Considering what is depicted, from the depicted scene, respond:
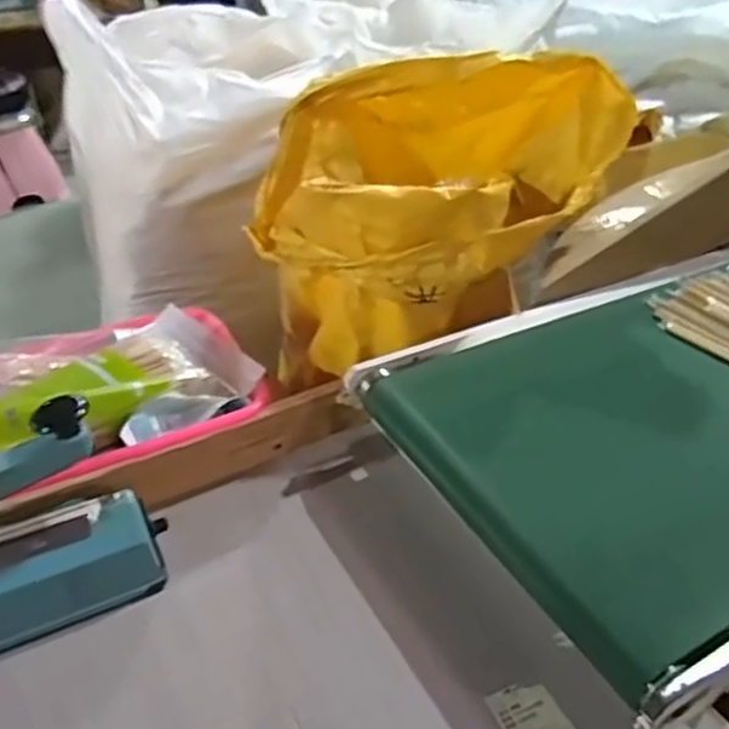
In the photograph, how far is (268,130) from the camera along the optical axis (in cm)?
103.5

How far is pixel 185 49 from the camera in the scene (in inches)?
45.17

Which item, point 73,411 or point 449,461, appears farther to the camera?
point 449,461

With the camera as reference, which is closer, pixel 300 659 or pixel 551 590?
pixel 551 590

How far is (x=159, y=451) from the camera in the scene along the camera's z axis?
0.719 meters

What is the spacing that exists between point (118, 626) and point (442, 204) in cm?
49.0

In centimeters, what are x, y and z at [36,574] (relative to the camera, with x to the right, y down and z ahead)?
(-26.0, 16.8, 60.5)

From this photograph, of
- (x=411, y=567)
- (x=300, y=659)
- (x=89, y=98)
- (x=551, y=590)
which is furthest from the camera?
(x=89, y=98)

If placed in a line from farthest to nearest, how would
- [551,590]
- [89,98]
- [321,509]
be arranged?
1. [89,98]
2. [321,509]
3. [551,590]

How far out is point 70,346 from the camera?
2.905ft

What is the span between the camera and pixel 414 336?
2.763 ft

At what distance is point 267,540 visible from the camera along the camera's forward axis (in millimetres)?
704

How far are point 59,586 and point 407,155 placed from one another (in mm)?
718

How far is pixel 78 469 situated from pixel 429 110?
63.8 cm

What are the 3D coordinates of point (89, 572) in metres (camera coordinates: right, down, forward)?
(-0.227, 0.173, 0.626)

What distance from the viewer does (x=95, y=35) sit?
1030mm

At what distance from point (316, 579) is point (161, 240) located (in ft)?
2.022

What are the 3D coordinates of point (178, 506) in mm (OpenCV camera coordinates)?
(-186, 145, 760)

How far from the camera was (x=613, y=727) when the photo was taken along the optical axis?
0.538 m

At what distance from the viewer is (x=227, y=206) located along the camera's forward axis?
1090mm

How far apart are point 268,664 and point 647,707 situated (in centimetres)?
29.5

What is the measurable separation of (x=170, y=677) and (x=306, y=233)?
468mm
